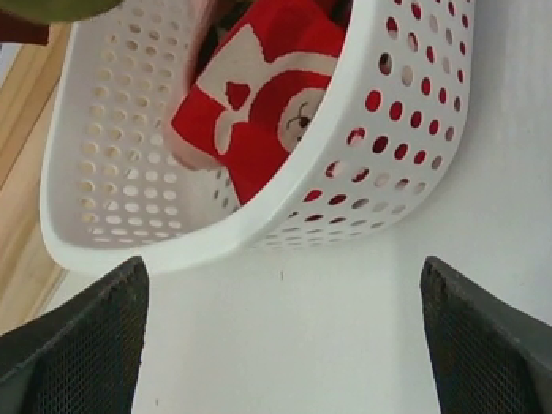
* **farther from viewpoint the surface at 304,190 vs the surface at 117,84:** surface at 117,84
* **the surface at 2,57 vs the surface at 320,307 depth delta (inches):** 23.6
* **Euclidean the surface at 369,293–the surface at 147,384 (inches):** 6.9
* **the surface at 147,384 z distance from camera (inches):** 14.5
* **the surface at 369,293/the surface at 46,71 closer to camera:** surface at 369,293
